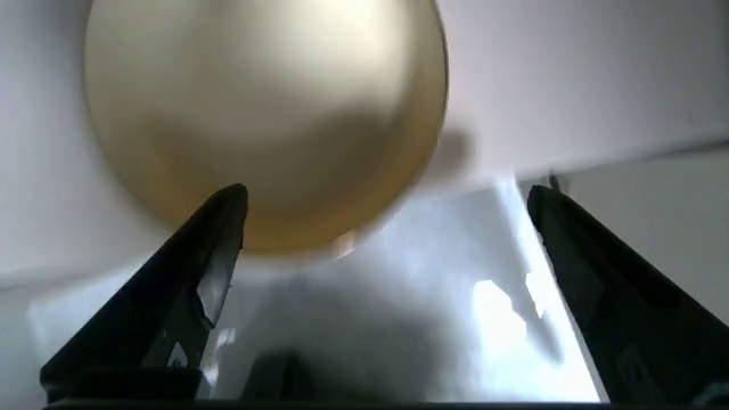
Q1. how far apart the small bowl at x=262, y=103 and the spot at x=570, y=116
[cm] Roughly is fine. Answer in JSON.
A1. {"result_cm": 14}

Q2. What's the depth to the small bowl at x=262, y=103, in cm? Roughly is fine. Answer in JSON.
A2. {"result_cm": 18}

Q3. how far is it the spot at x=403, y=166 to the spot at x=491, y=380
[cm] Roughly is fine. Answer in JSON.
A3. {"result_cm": 53}

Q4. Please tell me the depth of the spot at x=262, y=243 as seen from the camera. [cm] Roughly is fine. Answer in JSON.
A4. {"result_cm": 17}

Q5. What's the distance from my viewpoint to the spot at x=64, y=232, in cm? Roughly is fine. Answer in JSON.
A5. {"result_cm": 20}

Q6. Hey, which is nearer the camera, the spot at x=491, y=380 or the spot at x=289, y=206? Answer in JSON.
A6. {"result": "spot at x=289, y=206"}

